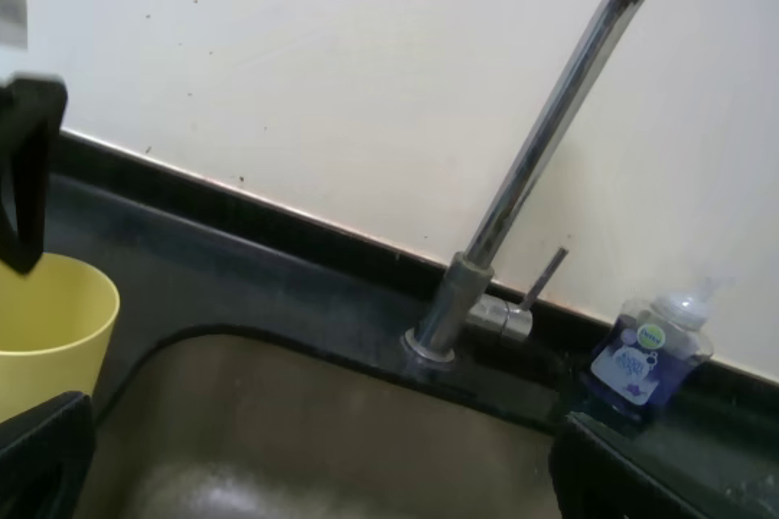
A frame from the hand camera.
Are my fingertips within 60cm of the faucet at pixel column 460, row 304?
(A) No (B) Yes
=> (B) Yes
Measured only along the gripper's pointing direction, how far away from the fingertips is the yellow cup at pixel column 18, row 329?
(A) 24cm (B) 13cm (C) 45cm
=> (B) 13cm
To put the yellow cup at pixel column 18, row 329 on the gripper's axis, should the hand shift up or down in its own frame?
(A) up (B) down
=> (B) down
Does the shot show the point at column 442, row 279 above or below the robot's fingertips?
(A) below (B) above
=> (B) above
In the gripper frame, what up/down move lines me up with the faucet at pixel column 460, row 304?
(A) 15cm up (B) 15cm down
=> (B) 15cm down
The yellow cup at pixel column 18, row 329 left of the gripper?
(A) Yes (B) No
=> (A) Yes
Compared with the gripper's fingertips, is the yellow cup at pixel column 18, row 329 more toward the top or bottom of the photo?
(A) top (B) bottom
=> (A) top
